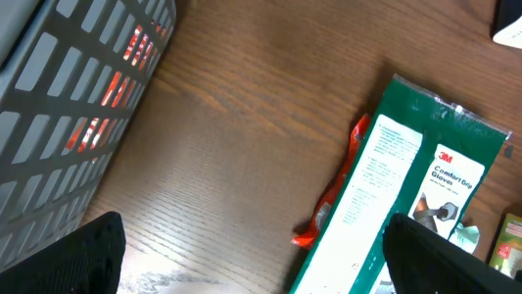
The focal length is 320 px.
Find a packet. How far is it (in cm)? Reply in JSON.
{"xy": [431, 145], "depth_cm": 32.9}
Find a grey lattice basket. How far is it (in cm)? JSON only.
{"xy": [7, 217], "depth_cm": 16.9}
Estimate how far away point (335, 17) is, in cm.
38.3
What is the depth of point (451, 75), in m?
0.386
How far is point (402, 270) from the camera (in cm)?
8.5
